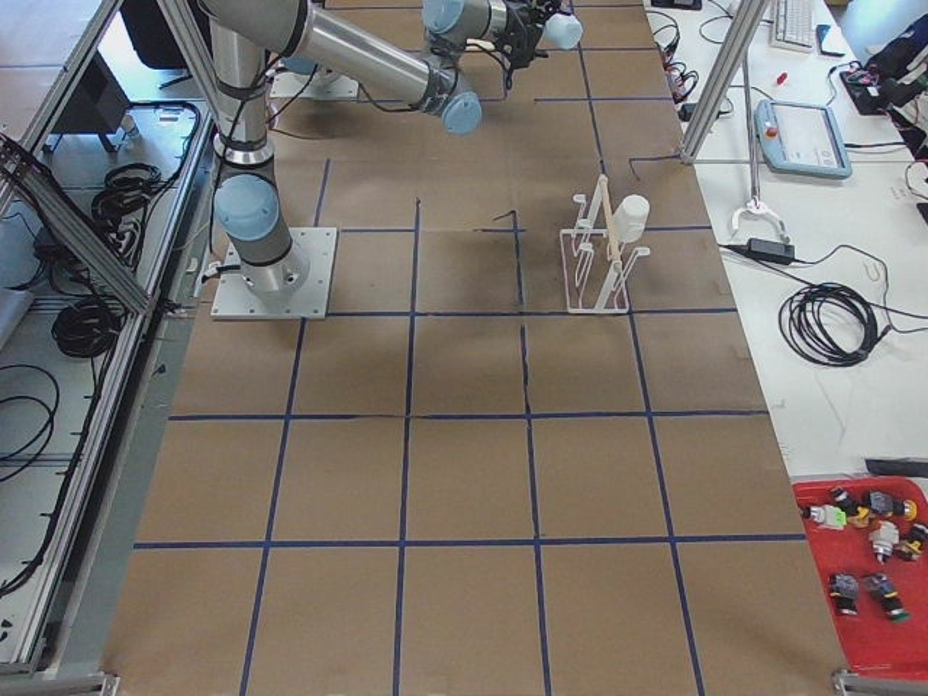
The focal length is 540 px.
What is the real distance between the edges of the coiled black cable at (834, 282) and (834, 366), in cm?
23.0
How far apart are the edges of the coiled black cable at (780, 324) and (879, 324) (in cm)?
21.5
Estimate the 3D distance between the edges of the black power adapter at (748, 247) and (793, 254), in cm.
11.2
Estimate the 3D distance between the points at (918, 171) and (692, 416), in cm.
109.8
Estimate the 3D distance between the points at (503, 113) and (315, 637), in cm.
133.5
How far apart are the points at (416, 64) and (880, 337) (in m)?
1.161
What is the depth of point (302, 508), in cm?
97.8
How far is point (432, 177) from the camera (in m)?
1.386
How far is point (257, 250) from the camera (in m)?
1.079
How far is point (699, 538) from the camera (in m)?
0.943
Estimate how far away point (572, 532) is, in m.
0.952
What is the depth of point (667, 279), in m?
1.221
